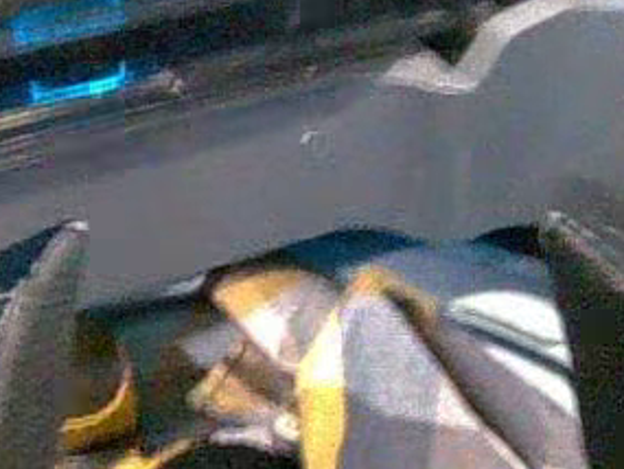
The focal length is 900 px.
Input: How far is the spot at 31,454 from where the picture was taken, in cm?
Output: 8.4 cm.
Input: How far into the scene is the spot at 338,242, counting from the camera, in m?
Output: 0.337 m.
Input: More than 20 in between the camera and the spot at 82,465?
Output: No.
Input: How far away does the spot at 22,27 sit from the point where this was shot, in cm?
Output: 26.1 cm.
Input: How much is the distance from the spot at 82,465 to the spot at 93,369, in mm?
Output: 34 mm.
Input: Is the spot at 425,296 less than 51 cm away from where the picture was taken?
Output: Yes.
